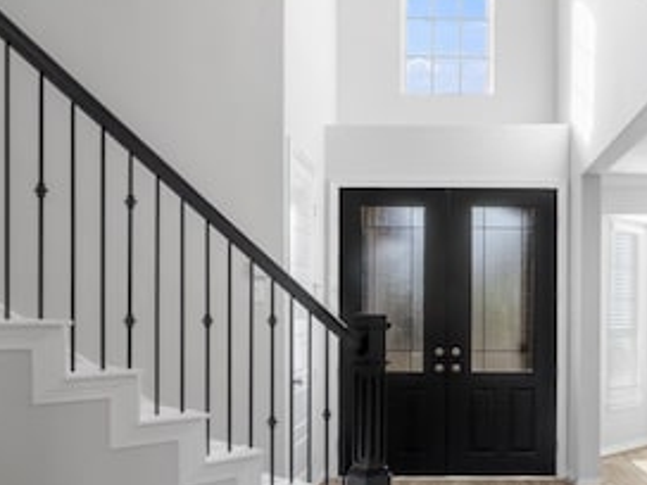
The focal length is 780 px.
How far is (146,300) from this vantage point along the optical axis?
4214 millimetres

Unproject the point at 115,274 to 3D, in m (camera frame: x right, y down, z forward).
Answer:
(-1.03, 0.18, 4.18)

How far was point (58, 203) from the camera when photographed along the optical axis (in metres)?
4.12

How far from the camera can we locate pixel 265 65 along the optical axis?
4925mm

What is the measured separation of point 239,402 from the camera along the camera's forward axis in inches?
180

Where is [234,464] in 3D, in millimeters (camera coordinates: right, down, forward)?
(-354, 913, 3197)

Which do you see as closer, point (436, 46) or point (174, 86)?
point (174, 86)

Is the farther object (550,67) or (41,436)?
(550,67)

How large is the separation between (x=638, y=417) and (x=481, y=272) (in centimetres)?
265

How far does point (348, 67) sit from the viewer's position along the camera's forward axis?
293 inches

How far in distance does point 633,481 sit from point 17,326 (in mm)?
4889

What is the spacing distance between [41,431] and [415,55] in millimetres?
5572

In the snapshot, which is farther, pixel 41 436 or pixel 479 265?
pixel 479 265

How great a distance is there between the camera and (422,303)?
20.2ft

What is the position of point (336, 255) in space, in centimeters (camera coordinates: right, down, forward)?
(13, 12, 622)

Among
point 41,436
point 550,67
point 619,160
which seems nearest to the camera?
point 41,436

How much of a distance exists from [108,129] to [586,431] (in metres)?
4.14

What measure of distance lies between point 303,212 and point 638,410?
13.4 feet

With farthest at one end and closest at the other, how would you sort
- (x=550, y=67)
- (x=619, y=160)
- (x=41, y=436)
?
1. (x=550, y=67)
2. (x=619, y=160)
3. (x=41, y=436)

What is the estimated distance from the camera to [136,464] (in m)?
2.94

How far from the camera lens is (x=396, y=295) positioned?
618 centimetres

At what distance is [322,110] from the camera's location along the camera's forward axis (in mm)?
6392

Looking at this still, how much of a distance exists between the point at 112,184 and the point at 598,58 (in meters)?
3.15
